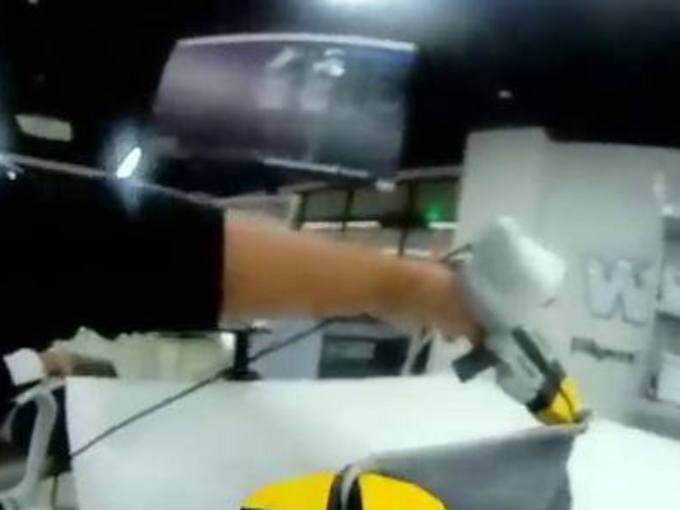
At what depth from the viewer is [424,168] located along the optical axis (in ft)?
13.005

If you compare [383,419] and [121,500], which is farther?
[383,419]

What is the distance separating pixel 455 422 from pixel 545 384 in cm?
45.2

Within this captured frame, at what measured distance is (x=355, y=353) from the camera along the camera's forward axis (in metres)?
2.560

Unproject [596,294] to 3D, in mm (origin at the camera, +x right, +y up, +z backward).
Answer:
(1890, -224, -2230)

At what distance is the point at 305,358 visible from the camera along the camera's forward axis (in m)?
2.396

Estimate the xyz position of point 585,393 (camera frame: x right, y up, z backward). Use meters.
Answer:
(1.795, -0.929, -2.088)

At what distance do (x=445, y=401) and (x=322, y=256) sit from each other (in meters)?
0.683

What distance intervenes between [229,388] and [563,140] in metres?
3.152

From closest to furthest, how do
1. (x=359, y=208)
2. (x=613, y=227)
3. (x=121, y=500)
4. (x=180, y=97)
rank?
1. (x=121, y=500)
2. (x=180, y=97)
3. (x=613, y=227)
4. (x=359, y=208)

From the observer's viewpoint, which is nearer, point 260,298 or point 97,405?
point 260,298

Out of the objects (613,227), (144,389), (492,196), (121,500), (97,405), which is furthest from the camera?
(492,196)

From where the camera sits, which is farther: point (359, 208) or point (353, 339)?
point (359, 208)

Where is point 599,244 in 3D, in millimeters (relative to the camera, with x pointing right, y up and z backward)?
(1954, 150, -2284)

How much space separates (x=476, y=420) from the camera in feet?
2.231

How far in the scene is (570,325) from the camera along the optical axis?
7.605 feet

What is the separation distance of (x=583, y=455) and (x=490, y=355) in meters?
0.522

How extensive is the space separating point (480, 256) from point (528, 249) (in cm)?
3.8

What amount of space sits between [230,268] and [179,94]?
73.9cm

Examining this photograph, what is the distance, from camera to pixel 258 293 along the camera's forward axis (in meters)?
0.262

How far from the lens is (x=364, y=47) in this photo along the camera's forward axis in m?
0.716

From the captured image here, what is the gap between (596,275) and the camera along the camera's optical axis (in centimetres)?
226.3

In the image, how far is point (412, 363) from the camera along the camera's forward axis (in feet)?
9.470
